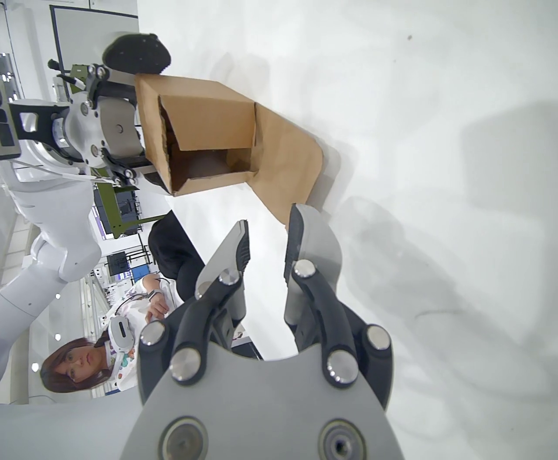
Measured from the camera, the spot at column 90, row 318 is 177.9 inches away.
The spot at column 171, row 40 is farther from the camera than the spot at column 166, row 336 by 8.6 inches.
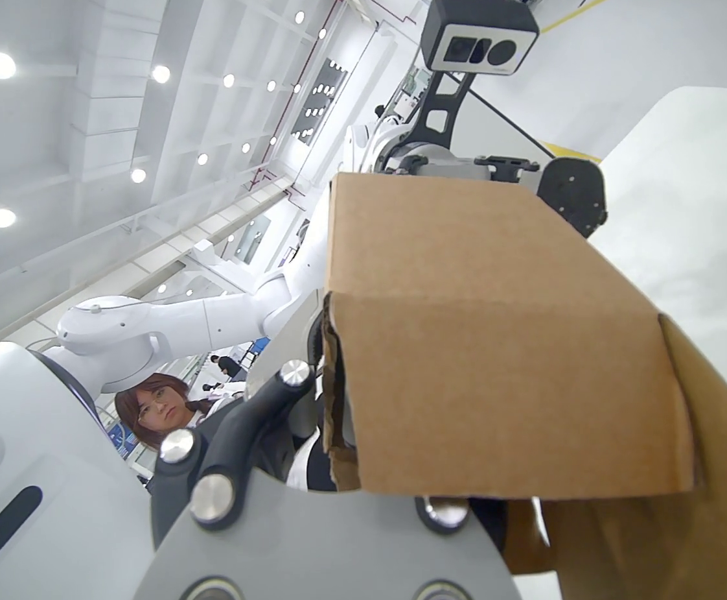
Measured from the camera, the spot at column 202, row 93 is 175.5 inches away.
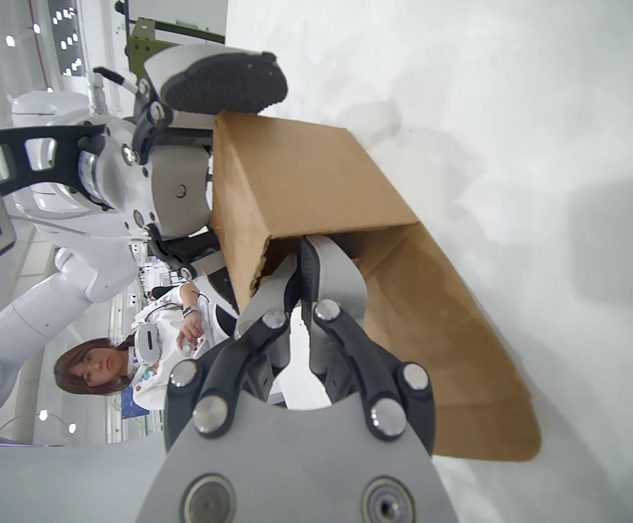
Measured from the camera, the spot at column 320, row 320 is 3.3 inches away.
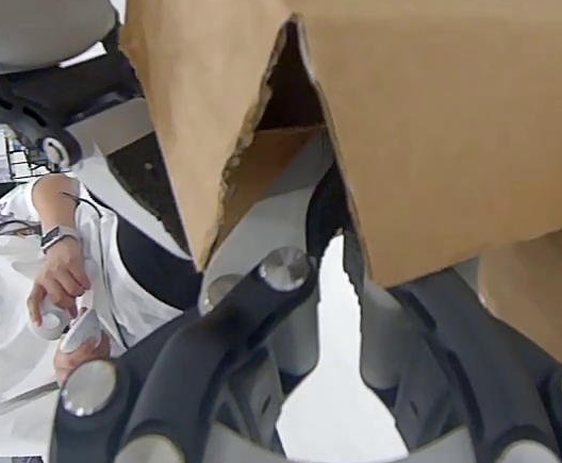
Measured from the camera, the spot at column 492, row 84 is 3.1 inches away.
